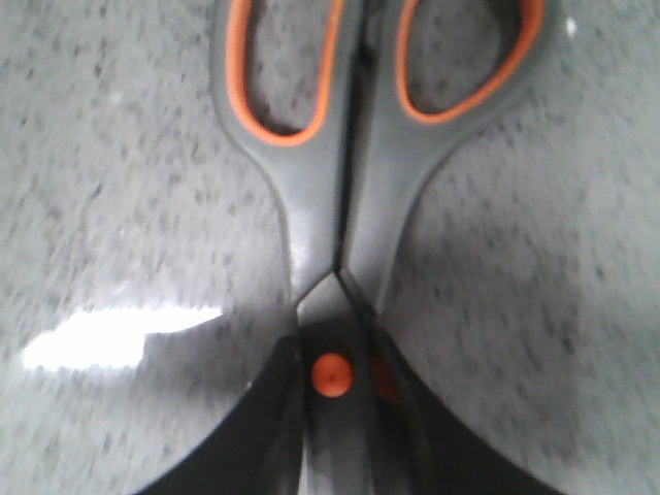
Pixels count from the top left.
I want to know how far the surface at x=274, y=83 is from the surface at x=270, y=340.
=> Roughly 6.5 cm
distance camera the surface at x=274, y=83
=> Roughly 12.3 cm
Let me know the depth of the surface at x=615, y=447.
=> Roughly 13.6 cm
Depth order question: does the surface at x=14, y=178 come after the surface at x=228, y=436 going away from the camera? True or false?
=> True
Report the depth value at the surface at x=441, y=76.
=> Roughly 12.6 cm
